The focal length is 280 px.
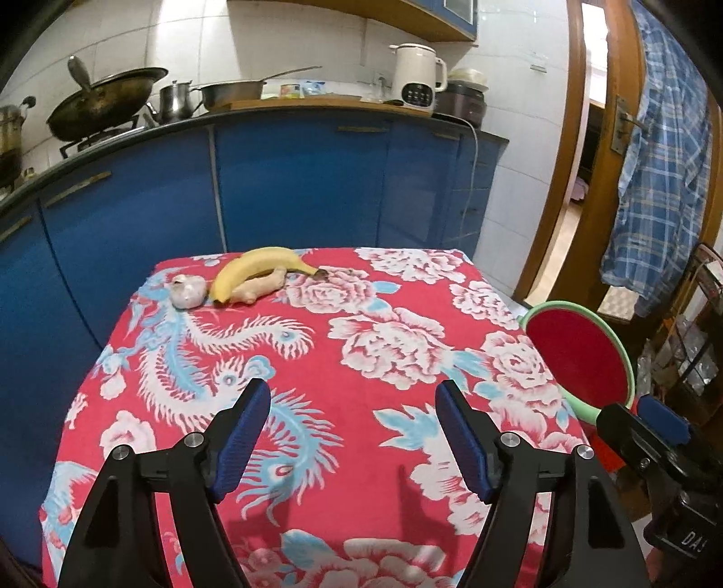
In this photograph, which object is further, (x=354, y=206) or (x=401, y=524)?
(x=354, y=206)

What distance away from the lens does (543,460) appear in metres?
0.06

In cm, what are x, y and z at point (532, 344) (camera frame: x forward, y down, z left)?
(30.4, 4.4, -22.6)

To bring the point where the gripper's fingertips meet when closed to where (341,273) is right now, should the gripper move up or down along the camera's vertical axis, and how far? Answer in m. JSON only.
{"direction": "up", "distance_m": 0.086}

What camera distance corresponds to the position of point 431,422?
0.22 metres

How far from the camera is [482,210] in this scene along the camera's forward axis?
122.1 centimetres

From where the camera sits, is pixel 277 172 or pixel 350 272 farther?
pixel 277 172

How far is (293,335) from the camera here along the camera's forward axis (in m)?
0.30

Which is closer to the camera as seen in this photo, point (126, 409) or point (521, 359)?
point (126, 409)

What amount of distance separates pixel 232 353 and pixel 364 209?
606mm

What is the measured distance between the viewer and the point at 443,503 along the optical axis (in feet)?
0.54

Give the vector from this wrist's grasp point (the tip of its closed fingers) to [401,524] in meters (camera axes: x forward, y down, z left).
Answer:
(0.024, 0.119, -0.034)

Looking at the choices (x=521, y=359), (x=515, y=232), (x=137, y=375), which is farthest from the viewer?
(x=515, y=232)

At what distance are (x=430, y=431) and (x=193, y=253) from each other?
553mm

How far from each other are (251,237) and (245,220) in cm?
4.6

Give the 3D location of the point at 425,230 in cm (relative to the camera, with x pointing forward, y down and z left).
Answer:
(100.1, -29.7, -26.6)

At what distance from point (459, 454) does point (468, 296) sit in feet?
1.07

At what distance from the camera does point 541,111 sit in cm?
78.6

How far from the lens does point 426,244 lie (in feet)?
3.45

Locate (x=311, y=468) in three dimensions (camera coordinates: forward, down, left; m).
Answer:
(0.188, 0.122, 0.034)

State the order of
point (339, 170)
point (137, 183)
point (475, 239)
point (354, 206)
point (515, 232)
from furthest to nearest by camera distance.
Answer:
point (475, 239) > point (515, 232) > point (354, 206) > point (339, 170) > point (137, 183)

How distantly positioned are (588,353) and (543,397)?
28.1 cm

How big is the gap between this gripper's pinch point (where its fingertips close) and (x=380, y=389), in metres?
0.13

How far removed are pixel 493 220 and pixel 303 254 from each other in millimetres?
1184

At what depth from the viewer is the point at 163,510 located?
135 millimetres

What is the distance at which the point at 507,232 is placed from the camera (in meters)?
1.21

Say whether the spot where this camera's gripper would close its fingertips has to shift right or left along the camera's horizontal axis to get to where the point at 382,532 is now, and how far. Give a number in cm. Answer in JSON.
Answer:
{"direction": "right", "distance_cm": 1.9}
